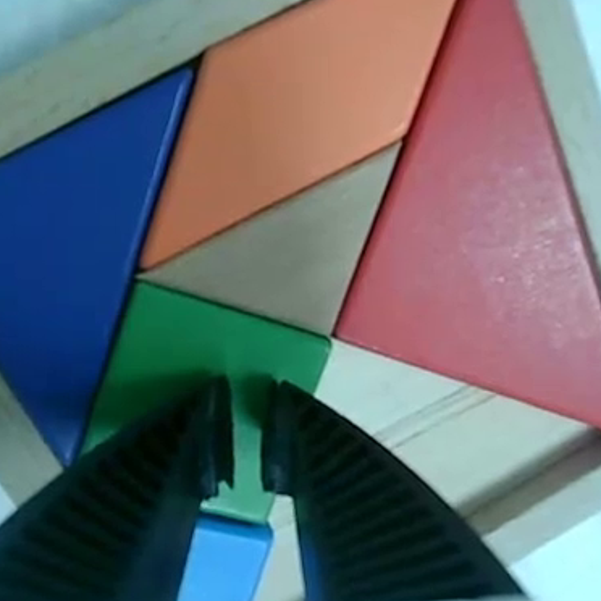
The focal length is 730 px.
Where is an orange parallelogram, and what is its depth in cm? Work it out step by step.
Pixel: (315, 81)
Endpoints: (270, 19), (346, 167)
Span in the image = √((346 − 270)² + (167 − 19)²) = 166 px
Real span ≈ 2.6 cm
Distance = focal length × real span / span in the image = 730 × 2.6 / 166 = 11.4 cm
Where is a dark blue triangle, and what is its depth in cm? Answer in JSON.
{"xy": [49, 267], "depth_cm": 11.3}
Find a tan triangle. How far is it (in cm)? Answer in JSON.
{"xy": [283, 259], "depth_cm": 12.1}
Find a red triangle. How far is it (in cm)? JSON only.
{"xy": [493, 251], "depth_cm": 13.0}
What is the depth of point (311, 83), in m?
0.116
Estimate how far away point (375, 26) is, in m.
0.116
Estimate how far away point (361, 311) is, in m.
0.126
